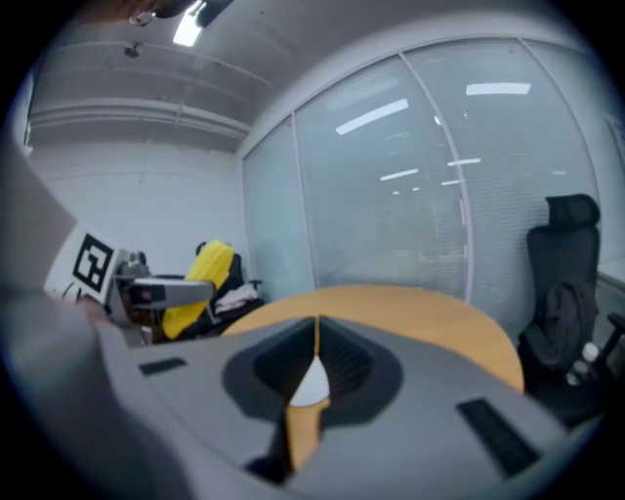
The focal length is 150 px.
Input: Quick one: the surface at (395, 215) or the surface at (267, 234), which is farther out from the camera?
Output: The surface at (267, 234)
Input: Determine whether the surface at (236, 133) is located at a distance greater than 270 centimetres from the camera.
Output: Nope
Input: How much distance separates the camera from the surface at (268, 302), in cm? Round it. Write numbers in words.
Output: One hundred seventy-nine centimetres
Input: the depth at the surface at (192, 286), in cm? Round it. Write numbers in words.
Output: Fourteen centimetres
